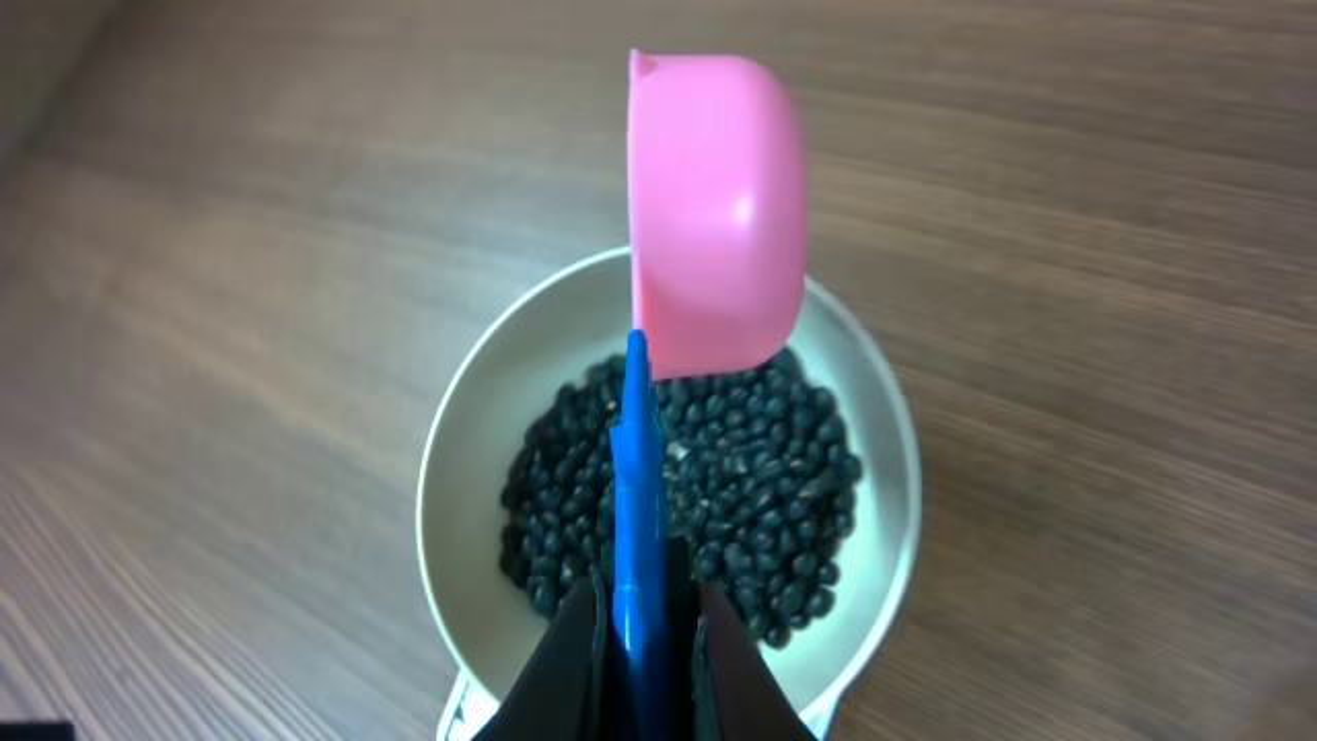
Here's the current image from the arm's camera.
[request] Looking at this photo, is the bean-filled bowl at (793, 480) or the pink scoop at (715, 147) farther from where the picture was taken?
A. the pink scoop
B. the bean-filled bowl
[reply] B. the bean-filled bowl
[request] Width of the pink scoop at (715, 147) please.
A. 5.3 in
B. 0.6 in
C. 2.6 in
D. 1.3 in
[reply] D. 1.3 in
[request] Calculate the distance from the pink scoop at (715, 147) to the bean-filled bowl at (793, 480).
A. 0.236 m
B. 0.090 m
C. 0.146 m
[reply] C. 0.146 m
